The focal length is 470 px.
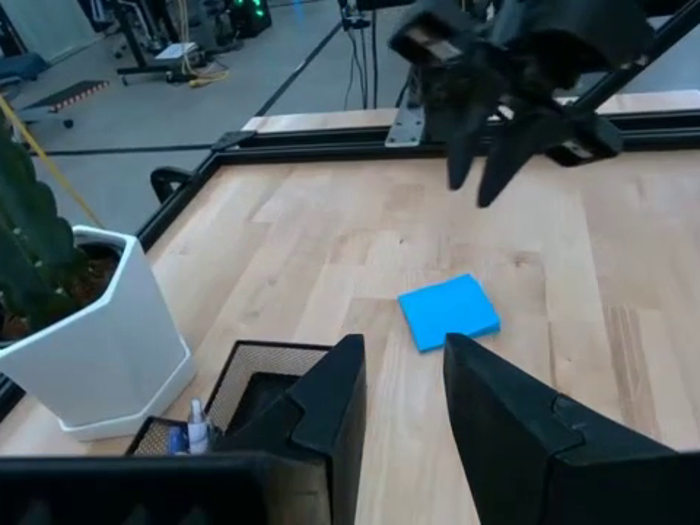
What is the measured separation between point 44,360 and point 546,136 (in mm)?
385

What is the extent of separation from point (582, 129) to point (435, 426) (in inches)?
9.84

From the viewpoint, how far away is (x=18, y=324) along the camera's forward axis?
1.211 feet

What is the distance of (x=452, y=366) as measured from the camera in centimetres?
9.5

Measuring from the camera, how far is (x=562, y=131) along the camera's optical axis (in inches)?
12.96

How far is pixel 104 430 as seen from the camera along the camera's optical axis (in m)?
0.402

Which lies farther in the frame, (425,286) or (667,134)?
(667,134)

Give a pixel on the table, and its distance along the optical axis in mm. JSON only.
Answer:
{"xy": [448, 226], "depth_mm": 554}

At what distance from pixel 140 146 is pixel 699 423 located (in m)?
3.467

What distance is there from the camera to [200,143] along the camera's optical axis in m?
3.086

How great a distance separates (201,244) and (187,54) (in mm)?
4384

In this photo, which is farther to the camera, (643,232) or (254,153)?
(254,153)

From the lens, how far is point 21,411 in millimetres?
453

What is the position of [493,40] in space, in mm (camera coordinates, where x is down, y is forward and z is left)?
(-150, 317, -97)

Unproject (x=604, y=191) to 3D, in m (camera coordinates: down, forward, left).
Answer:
(-0.084, 0.551, -0.301)

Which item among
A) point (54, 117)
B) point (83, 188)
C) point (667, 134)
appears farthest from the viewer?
point (54, 117)

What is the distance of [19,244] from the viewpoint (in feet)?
1.032

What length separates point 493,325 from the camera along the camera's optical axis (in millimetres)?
418
